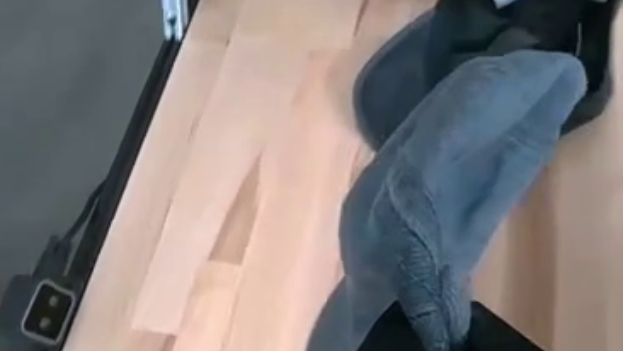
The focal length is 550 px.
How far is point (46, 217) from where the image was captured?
5.407 feet

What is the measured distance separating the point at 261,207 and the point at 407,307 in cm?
43.5

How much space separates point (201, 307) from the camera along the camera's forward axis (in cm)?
48.2

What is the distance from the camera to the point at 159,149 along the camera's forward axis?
1.893ft

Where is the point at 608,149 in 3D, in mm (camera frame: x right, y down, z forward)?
(278, -26, 486)

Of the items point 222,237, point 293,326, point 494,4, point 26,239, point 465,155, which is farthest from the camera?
point 26,239

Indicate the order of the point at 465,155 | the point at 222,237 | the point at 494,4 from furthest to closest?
the point at 494,4 → the point at 222,237 → the point at 465,155

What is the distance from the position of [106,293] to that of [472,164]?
455mm

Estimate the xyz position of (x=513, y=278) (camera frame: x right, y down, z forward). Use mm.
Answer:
(171, 87, 443)

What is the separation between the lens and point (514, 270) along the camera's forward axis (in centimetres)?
44.6

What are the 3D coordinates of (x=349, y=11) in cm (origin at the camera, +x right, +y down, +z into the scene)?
(4.5, -18.0, 62.8)

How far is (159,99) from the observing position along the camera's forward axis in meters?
0.610

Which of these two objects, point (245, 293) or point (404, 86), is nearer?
point (245, 293)

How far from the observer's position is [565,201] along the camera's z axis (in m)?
0.468

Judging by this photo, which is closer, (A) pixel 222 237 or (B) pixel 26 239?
(A) pixel 222 237

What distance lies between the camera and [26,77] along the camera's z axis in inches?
77.00

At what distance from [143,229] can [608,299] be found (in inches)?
16.41

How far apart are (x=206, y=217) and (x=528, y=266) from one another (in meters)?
0.294

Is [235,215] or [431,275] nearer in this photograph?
[431,275]

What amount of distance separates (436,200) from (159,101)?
53.9cm

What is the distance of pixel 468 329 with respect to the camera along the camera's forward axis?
8.6cm

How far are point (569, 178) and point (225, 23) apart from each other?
0.408 m

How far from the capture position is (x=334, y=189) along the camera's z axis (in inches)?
20.36
